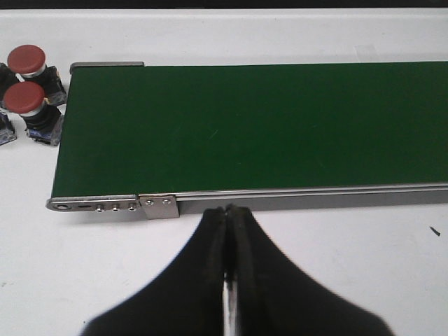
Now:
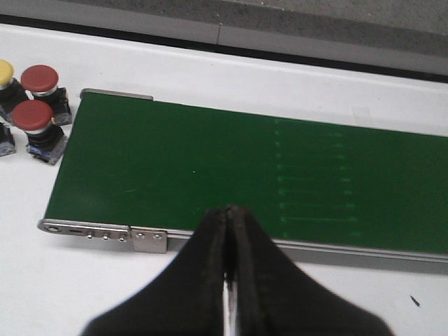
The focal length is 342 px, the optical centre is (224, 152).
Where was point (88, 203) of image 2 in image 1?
[93, 177]
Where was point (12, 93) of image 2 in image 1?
[2, 78]
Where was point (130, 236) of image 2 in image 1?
[140, 205]
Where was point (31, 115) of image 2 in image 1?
[23, 97]
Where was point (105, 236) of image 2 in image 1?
[114, 207]
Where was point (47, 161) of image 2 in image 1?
[49, 143]
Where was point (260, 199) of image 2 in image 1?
[266, 152]
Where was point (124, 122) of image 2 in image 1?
[117, 92]
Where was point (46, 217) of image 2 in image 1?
[53, 196]
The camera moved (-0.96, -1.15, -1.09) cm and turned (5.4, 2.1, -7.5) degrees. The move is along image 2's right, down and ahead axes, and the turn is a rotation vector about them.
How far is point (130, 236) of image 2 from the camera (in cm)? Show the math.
Same point in image 1: (140, 205)
Lens distortion: small
Corrected for the turn = (140, 205) rotated by (-5.4, -2.1, 7.5) degrees = (116, 227)
Shift in x = 116 - 130 = -14 px
Pixels from centre = 116 - 224 = -108 px
Depth = (focal length * move right - pixels from centre * move ahead) / shift = (342 * (-0.96) - (-108) * (-1.09)) / (-14) = (-328.32 - 117.72) / (-14) = -446.04 / (-14) = 31.9 cm
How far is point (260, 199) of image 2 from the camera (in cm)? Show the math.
Same point in image 1: (266, 152)
Lens distortion: small
Corrected for the turn = (266, 152) rotated by (-5.4, -2.1, 7.5) degrees = (251, 189)
Shift in y = 189 - 199 = -10 px
Pixels from centre = 189 - 152 = 37 px
Depth = (focal length * move down - pixels from centre * move ahead) / shift = (342 * (-1.15) - 37 * (-1.09)) / (-10) = (-393.3 - (-40.33)) / (-10) = -352.97 / (-10) = 35.3 cm
